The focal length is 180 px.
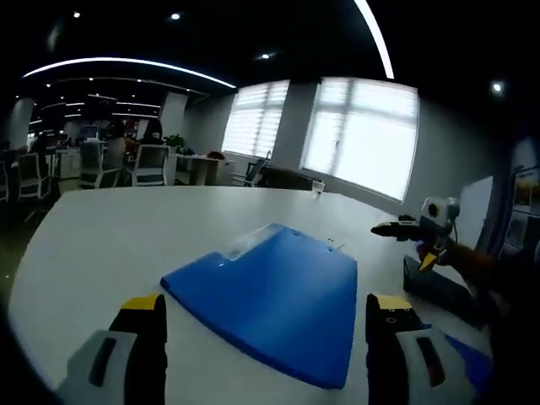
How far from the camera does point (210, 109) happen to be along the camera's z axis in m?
5.050

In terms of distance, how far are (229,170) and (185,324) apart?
11.037ft

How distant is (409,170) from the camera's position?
175.6cm

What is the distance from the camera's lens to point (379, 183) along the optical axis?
6.877 feet

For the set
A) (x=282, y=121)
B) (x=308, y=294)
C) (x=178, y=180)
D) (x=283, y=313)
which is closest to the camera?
(x=283, y=313)

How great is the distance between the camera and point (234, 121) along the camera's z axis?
4.251 metres

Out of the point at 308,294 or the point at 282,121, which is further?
the point at 282,121

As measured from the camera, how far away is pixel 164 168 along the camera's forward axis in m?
2.034

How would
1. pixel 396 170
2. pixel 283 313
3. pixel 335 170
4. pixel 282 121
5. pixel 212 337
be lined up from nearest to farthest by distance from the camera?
pixel 212 337
pixel 283 313
pixel 396 170
pixel 335 170
pixel 282 121

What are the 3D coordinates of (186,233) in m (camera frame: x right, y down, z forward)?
(-0.169, 0.039, 0.342)

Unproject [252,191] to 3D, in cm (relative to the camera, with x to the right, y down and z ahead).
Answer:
(-7.8, -11.3, 88.5)

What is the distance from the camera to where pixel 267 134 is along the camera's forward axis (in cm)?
348.7

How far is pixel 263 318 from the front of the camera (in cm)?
18.1

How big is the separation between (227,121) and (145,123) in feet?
11.919

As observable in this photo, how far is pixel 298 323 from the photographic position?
18.3cm

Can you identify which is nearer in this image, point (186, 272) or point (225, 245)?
point (186, 272)

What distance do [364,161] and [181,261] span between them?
2.618m

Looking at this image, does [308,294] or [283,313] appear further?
[308,294]

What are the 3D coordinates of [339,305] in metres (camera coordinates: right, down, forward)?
(0.106, 0.136, 0.226)

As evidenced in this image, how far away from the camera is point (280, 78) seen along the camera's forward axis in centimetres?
304.6

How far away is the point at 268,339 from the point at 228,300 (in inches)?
2.67

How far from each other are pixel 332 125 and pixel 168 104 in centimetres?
527.8

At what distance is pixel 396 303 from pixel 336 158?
2802 millimetres
